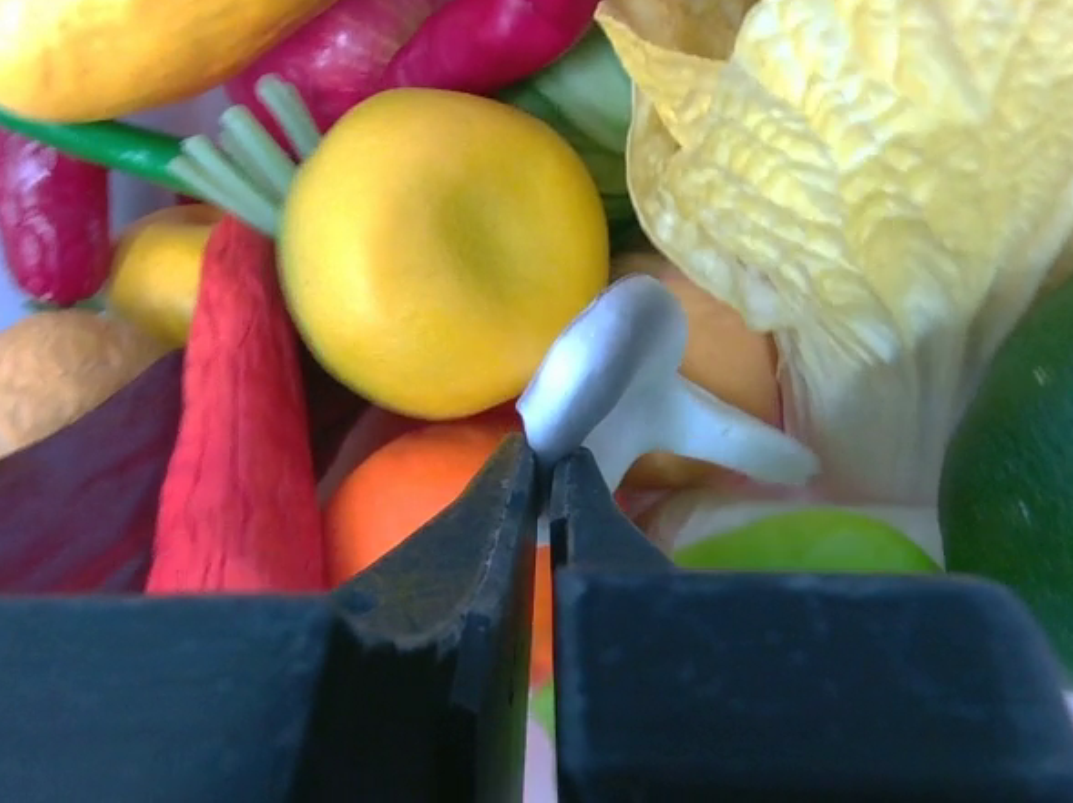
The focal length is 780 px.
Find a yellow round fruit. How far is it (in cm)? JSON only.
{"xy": [436, 248], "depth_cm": 15.4}
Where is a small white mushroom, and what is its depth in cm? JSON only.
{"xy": [611, 366], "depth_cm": 13.5}
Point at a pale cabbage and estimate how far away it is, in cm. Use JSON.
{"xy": [981, 128], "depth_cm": 11.5}
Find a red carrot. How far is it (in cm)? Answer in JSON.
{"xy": [235, 437], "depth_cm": 17.4}
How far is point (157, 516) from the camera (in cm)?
17.0
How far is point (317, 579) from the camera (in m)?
0.164
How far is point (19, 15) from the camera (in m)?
0.163
